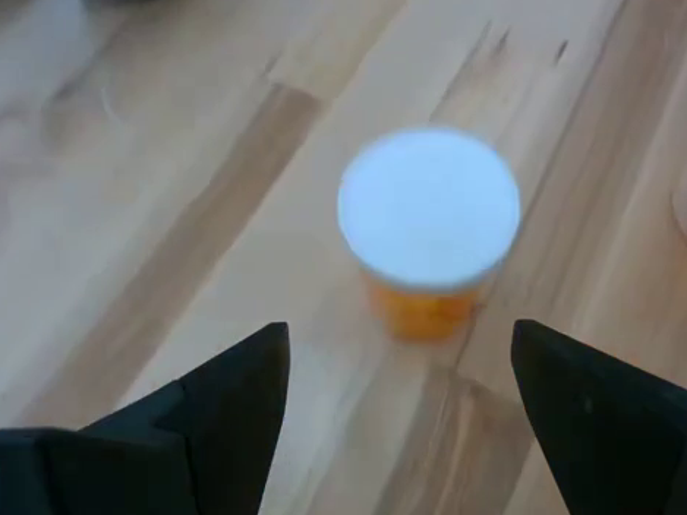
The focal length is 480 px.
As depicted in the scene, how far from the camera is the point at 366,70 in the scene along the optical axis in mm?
232

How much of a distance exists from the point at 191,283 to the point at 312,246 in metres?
0.052

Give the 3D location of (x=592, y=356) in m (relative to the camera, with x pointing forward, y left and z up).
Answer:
(0.081, -0.044, -0.017)

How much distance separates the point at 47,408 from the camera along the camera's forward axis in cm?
18.2

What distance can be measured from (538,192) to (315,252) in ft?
0.312

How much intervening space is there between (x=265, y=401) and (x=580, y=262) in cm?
14.1

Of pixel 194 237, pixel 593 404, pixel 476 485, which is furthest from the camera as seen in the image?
pixel 194 237

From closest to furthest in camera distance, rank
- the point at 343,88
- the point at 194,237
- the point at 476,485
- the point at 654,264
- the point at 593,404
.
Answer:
the point at 593,404, the point at 476,485, the point at 654,264, the point at 194,237, the point at 343,88

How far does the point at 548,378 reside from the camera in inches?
3.38

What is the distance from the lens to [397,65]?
23.1cm

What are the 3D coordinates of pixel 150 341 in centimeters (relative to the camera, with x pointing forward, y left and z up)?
(18.8, 7.6, -3.3)

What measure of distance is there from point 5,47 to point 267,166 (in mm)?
181

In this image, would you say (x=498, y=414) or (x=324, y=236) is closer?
(x=498, y=414)

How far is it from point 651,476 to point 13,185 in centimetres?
26.7

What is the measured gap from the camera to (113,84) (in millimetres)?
249

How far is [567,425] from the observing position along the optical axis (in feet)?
0.261

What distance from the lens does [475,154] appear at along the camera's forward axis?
0.123m

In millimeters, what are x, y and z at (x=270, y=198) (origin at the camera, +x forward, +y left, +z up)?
(209, 32, 26)

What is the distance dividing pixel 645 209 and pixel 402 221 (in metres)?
0.123

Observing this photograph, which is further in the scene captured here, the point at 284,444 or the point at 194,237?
the point at 194,237

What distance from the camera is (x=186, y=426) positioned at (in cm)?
6.2

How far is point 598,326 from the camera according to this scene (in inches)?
6.62
